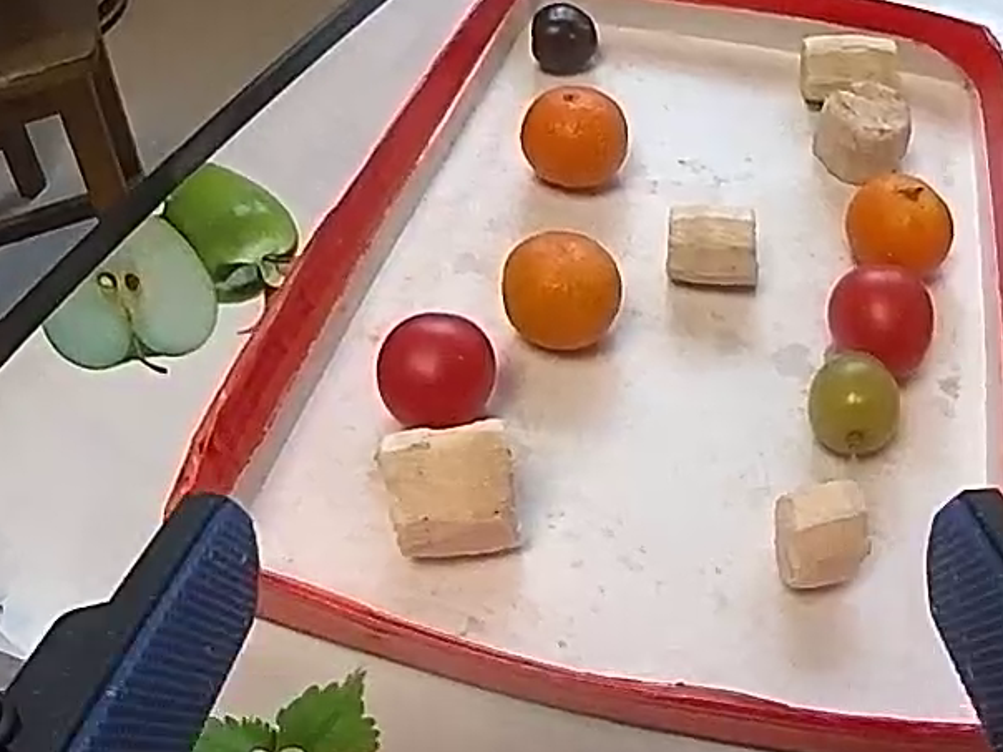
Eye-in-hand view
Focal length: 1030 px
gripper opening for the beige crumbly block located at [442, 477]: 3.0 cm.
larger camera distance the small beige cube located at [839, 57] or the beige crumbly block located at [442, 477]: The small beige cube.
